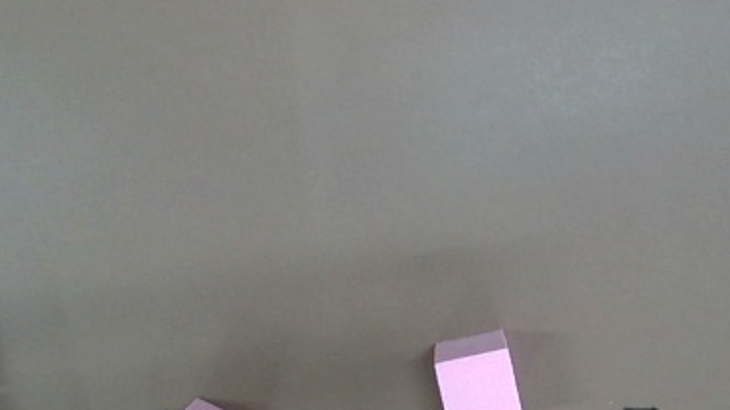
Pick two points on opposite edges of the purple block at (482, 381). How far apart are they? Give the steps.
Physical size ~ 5.8 cm
Edges: (441, 390), (513, 375)
Apparent size = sqrt((513 - 441)**2 + (390 - 375)**2) = 74 px
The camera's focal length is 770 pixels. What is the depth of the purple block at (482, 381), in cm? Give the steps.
Distance from the camera = focal length * physical size / apparent size = 770 * 5.8 / 74 = 60.4 cm
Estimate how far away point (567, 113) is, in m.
0.665
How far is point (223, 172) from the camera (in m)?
0.670
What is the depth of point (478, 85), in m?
0.666
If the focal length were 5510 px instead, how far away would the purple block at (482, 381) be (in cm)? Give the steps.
Distance from the camera = focal length * physical size / apparent size = 5510 * 5.8 / 74 = 431.9 cm
